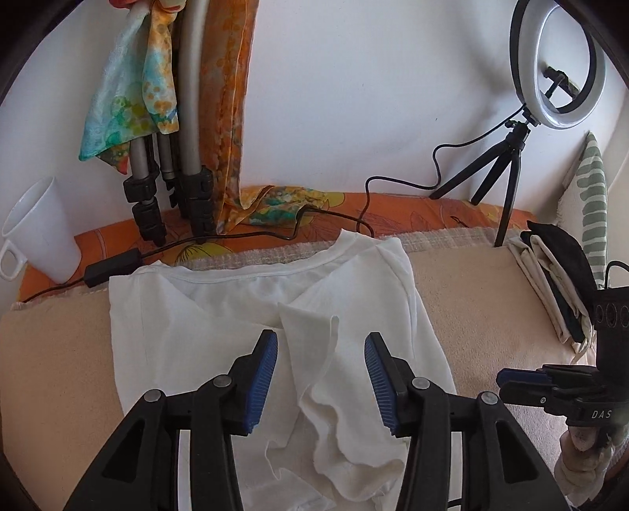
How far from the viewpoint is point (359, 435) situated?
128 mm

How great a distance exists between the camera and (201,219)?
187mm

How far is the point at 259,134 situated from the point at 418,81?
18.2 cm

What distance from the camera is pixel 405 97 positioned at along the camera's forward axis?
0.202m

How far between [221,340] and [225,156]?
0.450 feet

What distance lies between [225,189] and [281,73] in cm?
11.6

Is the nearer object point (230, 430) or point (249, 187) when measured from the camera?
point (230, 430)

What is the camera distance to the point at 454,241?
0.279m

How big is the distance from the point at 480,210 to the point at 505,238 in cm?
9.7

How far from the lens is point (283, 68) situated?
0.499 feet

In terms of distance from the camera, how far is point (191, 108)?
115mm

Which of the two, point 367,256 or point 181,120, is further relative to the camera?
point 367,256

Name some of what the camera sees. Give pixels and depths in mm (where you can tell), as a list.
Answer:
- beige blanket (479,314): 210 mm
- white shirt (188,334): 133 mm
- white mug (39,235)
- ring light (558,66)
- striped pillow (590,196)

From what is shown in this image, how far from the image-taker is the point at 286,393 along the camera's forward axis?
139 millimetres

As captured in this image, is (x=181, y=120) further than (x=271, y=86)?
No

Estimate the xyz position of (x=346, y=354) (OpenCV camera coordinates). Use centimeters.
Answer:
(2.0, 5.7, 15.9)

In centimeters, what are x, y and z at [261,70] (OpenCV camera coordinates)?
(-4.7, -16.9, 14.7)

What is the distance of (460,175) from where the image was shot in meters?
0.304
